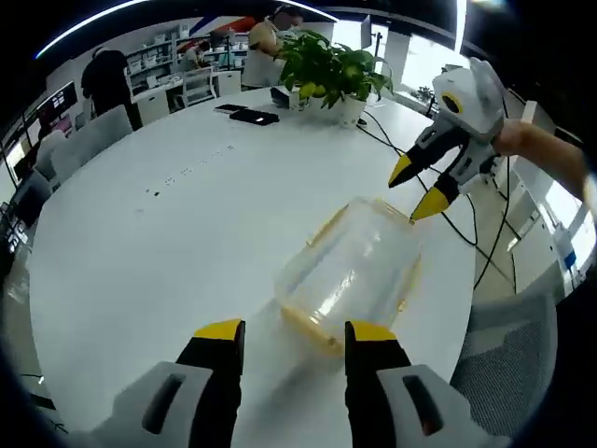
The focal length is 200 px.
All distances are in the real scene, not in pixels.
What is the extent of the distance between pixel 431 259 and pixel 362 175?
0.741ft

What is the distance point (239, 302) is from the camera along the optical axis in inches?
8.30

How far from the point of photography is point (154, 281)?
0.209m

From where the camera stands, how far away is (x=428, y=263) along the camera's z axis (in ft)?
0.882

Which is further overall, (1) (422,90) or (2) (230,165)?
(1) (422,90)

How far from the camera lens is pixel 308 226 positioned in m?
0.293

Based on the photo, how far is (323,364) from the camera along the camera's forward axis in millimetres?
175

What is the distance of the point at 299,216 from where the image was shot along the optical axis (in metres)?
0.304

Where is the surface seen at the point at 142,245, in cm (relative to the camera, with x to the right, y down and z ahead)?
(-23.9, 2.3, 23.9)

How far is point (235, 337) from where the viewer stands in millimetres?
86

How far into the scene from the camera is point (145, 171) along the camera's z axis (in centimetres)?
36.0

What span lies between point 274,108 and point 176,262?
0.674 m

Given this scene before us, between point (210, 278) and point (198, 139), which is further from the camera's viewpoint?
point (198, 139)

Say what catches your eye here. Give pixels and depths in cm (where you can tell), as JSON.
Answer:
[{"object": "dark phone", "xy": [252, 117], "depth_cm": 55.2}, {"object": "white table", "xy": [159, 252], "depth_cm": 23.7}, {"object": "potted plant", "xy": [332, 66], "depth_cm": 41.8}, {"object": "clear plastic container", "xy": [353, 270]}, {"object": "mesh chair", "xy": [509, 360]}]

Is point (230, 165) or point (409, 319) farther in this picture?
point (230, 165)

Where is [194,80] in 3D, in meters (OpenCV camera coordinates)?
(-1.463, -2.172, 1.946)

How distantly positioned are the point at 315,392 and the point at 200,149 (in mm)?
523

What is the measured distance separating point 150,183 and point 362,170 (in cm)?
47.0
